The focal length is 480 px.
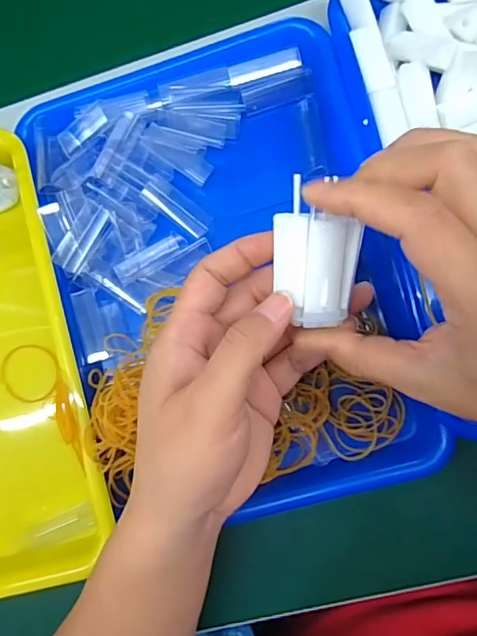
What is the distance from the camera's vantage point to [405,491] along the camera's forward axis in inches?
14.27

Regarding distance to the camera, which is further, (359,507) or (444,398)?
(359,507)

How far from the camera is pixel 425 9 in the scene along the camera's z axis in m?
0.327

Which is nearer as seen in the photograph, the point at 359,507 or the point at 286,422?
the point at 286,422

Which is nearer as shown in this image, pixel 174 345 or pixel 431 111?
pixel 174 345

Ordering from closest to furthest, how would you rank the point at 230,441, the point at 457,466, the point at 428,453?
the point at 230,441 → the point at 428,453 → the point at 457,466

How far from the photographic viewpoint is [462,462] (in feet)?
1.150

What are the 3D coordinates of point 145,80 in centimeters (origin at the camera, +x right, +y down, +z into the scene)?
(-6.9, -17.6, 35.6)

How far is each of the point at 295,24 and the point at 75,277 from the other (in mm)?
242

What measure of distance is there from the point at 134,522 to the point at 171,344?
96mm

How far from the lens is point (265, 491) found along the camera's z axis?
0.339 meters

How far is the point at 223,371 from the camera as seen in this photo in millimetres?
225

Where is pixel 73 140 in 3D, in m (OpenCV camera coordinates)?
(-0.124, -0.134, 0.362)

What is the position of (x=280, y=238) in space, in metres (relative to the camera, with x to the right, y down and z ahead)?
(0.022, -0.041, 0.247)

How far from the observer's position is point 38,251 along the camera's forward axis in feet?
1.144

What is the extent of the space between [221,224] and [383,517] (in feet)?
0.829

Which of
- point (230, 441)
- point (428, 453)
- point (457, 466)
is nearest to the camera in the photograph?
point (230, 441)

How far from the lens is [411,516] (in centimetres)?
35.9

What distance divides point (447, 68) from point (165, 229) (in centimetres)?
22.3

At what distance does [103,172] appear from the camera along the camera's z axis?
35.9 cm

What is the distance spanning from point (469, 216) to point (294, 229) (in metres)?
0.079

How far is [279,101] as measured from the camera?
1.190ft
